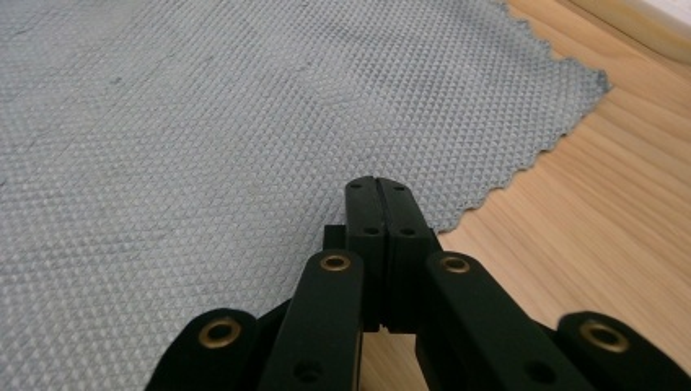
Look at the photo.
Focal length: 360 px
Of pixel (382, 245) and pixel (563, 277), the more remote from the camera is pixel (563, 277).
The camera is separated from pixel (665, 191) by 12.3 cm.
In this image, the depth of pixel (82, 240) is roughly 9.4 cm.
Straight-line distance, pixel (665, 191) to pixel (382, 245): 11.4 cm.
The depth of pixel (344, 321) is 5.6 cm.
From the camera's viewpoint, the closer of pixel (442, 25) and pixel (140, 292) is pixel (140, 292).
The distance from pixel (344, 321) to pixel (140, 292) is 6.0 cm.
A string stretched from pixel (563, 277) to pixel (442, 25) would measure 11.6 cm.
